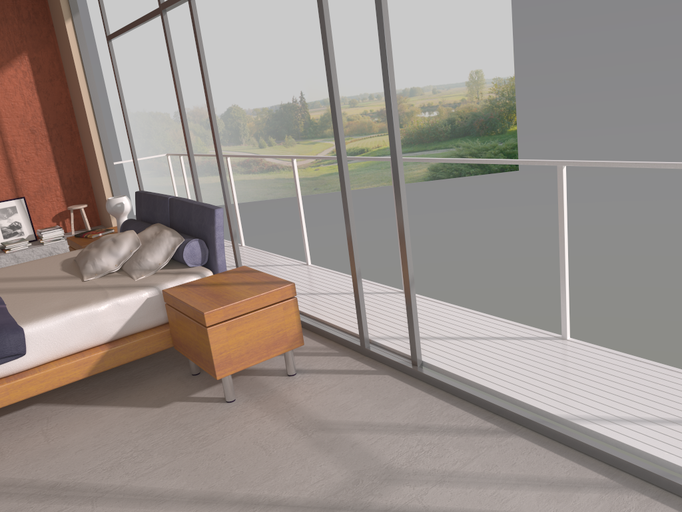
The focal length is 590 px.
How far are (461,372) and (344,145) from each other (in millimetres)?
1390

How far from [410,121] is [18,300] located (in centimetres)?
2092

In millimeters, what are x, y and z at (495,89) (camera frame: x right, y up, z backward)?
(5980, 6417, -22809)

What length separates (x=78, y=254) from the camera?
4.46 metres

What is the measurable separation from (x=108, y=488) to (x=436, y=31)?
2237 centimetres

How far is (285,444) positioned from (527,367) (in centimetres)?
130

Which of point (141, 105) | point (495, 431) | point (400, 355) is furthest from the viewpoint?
point (141, 105)

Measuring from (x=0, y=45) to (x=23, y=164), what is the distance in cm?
138

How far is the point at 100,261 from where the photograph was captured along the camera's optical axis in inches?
162

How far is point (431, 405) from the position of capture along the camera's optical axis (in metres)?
2.99

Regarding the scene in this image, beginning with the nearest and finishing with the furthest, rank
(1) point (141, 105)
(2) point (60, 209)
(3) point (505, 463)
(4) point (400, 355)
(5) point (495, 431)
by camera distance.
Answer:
(3) point (505, 463), (5) point (495, 431), (4) point (400, 355), (2) point (60, 209), (1) point (141, 105)

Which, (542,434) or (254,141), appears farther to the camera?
(254,141)

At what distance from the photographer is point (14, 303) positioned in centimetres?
366

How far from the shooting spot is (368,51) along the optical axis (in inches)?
893

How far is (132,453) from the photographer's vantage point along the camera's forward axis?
2.91 metres

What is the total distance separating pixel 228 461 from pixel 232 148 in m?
22.3

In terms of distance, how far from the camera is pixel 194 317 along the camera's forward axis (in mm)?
3195

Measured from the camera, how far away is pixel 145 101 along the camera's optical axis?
2365 centimetres

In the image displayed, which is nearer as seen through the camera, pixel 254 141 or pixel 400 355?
pixel 400 355

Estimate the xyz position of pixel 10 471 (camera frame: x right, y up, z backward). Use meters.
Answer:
(-1.61, -1.05, -2.89)

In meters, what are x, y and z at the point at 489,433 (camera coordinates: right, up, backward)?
(0.67, -0.81, -2.69)

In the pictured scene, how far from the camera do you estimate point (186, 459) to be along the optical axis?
2799 mm

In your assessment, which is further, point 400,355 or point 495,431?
point 400,355
